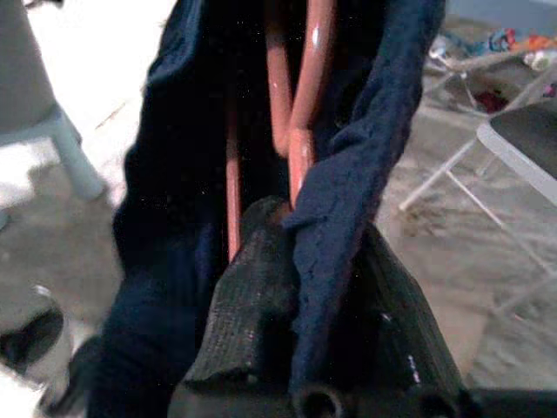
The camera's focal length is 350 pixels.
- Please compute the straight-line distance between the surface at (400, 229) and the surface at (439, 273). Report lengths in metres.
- The distance separating the surface at (400, 229) and the surface at (439, 273) is roughly 0.168 m.
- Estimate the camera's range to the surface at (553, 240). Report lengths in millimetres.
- The surface at (553, 240) is at a depth of 1154 mm.
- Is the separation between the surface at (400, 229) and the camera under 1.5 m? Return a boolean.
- true
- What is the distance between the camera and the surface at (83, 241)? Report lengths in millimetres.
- Relative to the camera, the surface at (83, 241) sits at a depth of 929 mm.
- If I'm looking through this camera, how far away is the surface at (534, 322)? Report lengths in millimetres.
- Along the camera's viewing axis, the surface at (534, 322) is 982 mm out.
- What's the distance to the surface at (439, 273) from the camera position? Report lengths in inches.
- The range from the camera to the surface at (439, 273) is 39.9 in.
